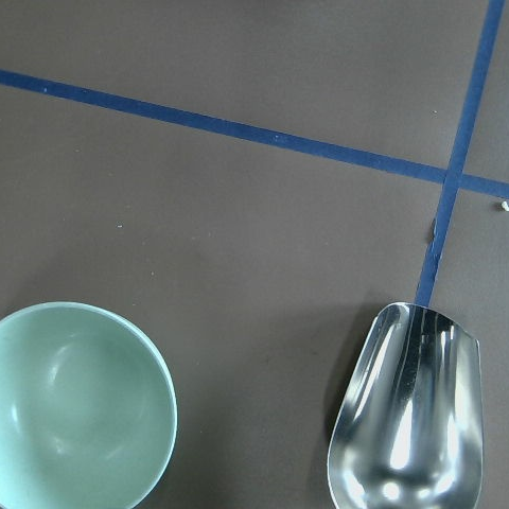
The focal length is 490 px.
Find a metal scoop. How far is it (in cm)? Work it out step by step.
Pixel: (407, 442)
Opposite edges: (341, 406), (480, 406)
Size in pixels = 480 - 341 = 139 px
True size: about 9.2 cm
Distance from the camera = focal length * true size / size in pixels = 490 * 9.2 / 139 = 32.4 cm
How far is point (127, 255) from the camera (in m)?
0.34
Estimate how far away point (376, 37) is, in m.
0.33
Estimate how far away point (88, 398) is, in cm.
34.4
